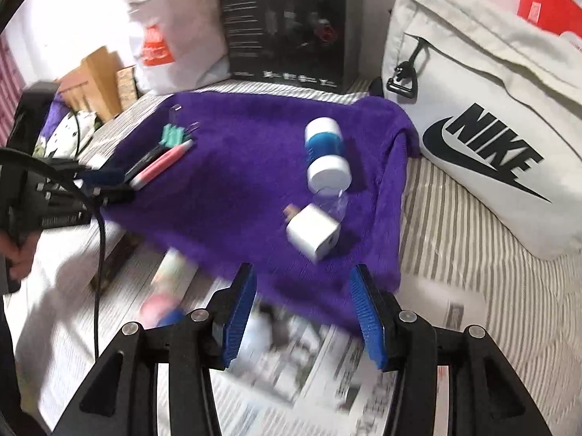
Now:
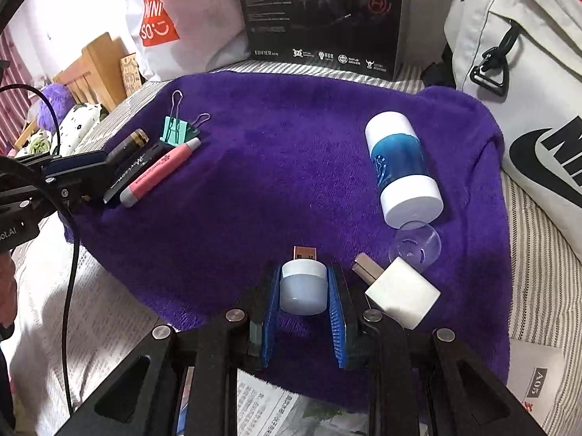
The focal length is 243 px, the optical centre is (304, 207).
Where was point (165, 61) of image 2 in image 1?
[162, 79]
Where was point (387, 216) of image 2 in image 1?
[310, 184]
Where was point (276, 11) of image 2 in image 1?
[251, 40]
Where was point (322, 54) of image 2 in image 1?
[286, 75]
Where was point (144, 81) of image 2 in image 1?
[140, 93]
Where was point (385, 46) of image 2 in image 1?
[333, 68]
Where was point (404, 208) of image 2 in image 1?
[321, 178]
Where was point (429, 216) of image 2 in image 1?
[342, 185]
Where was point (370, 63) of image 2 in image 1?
[324, 81]
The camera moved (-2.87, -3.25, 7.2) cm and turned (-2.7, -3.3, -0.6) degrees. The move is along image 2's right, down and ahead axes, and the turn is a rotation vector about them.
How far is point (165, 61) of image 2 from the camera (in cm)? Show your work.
Match in image 1: (162, 79)
Lens distortion: too large to triangulate
Depth by eye ≈ 27.7 cm
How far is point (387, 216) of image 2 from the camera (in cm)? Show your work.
Match in image 1: (310, 184)
Lens distortion: small
Without the rotation = (310, 184) rotated by (2.7, 3.3, 0.6) degrees = (324, 172)
Shift in x = 324 − 387 = -63 px
Pixels from centre = 324 − 304 = 20 px
Depth = (focal length × move right − pixels from centre × move ahead) ÷ shift = (243 × (-2.87) − 20 × 7.2) ÷ (-63) = (-697.41 − 144) ÷ (-63) = -841.41 ÷ (-63) = 13.4 cm
